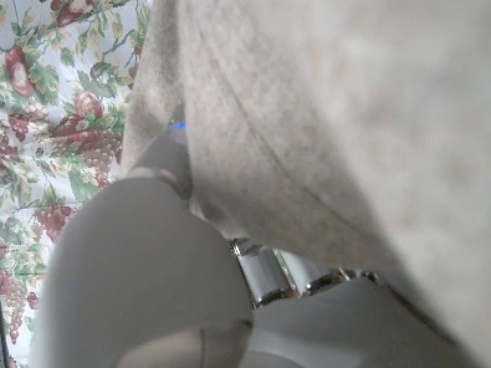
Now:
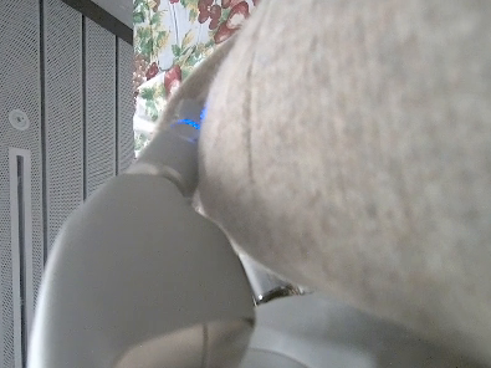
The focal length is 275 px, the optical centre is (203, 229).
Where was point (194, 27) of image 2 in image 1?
[34, 6]
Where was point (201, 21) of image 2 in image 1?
[42, 0]
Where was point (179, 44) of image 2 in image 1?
[19, 22]
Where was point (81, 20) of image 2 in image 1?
out of view
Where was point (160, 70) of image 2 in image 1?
[0, 50]
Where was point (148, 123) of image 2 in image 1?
out of view
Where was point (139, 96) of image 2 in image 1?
out of view
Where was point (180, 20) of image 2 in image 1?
out of view
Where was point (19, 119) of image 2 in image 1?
out of view
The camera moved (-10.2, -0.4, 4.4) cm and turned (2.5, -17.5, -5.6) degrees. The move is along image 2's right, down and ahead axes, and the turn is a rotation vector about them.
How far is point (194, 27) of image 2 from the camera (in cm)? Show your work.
Same point in image 1: (34, 6)
Lens distortion: small, but non-square pixels can throw off triangulation
Depth by eye ~ 64.4 cm
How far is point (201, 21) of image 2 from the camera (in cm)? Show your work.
Same point in image 1: (42, 0)
Lens distortion: small, but non-square pixels can throw off triangulation
Depth by eye ~ 63.3 cm
